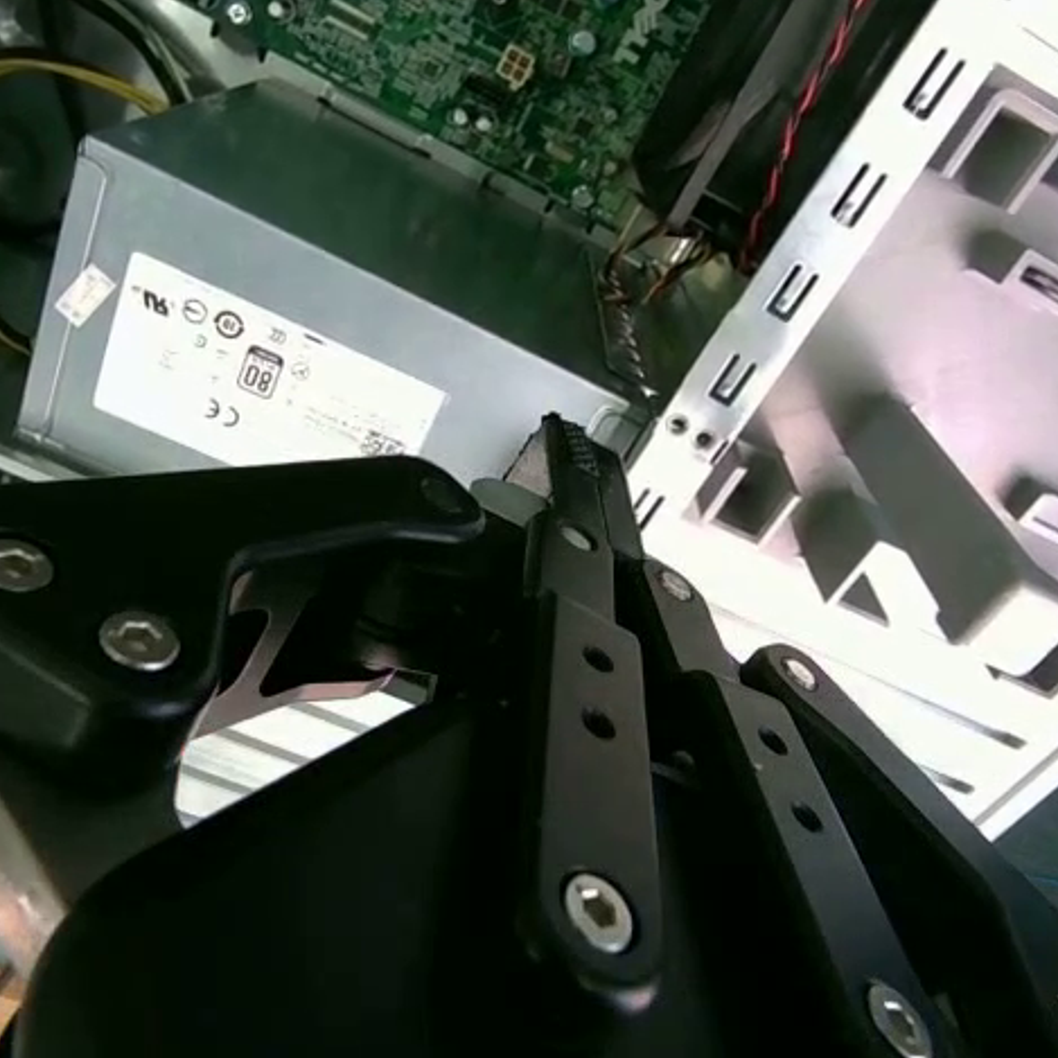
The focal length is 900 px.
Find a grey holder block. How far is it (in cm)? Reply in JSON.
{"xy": [1004, 607], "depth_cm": 25.5}
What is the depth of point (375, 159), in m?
0.292
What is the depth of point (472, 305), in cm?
21.5
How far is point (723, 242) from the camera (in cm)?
19.8
